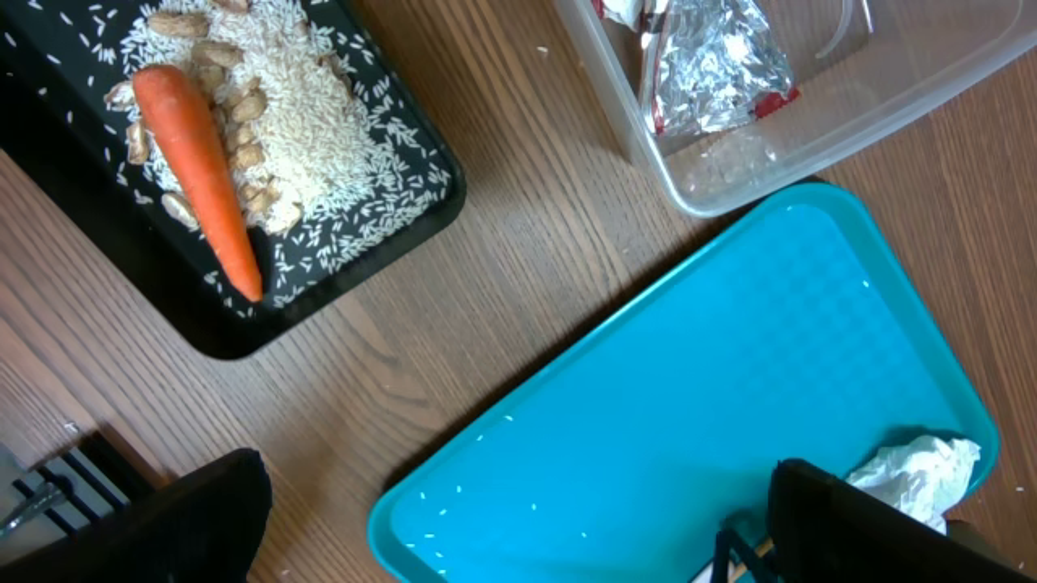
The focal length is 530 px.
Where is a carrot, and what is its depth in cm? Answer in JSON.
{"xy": [196, 169], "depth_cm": 27.6}
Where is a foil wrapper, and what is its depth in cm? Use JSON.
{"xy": [713, 67], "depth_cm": 28.1}
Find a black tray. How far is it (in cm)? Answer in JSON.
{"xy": [407, 212], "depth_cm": 32.2}
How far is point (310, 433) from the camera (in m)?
0.368
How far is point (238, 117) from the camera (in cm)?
28.7
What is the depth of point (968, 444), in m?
0.391
